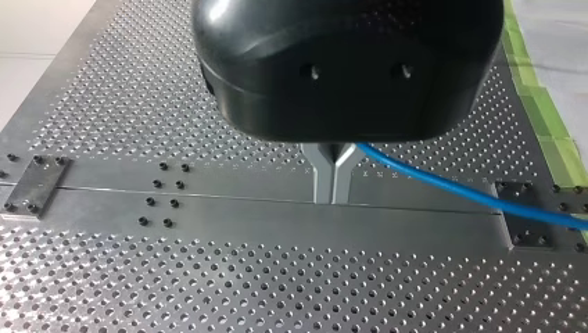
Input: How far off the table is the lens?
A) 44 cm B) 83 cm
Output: A
